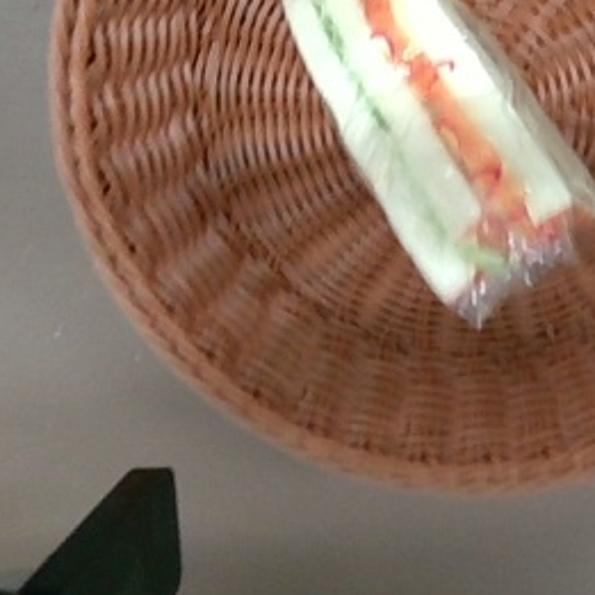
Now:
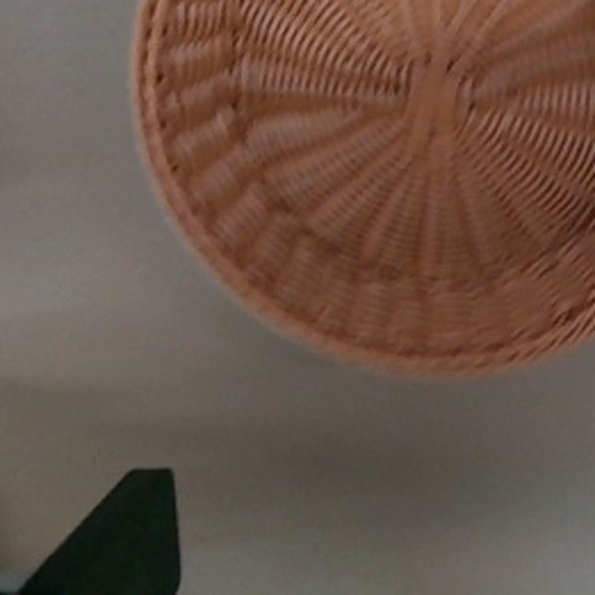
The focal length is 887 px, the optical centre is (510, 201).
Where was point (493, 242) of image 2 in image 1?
[538, 307]
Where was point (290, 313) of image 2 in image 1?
[259, 398]
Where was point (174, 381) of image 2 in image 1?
[97, 485]
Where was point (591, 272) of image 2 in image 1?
out of view
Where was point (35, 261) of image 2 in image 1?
out of view
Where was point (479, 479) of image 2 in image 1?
out of view
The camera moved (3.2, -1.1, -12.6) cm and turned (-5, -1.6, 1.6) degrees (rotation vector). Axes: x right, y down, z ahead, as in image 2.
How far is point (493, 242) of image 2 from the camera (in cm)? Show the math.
Same point in image 1: (538, 307)
Lens distortion: small
Corrected for the turn = (538, 307) rotated by (5, 1.6, -1.6) degrees = (564, 228)
Shift in x = 564 - 493 = 71 px
Pixels from centre = 564 - 510 = 54 px
Depth = (focal length × move right - pixels from centre × move ahead) / shift = (887 × 3.2 - 54 × (-12.6)) / 71 = (2838.4 - (-680.4)) / 71 = 3518.8 / 71 = 49.6 cm
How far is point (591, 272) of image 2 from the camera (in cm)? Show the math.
Same point in image 1: out of view, so can't triangulate
Estimated depth ≈ 48.1 cm
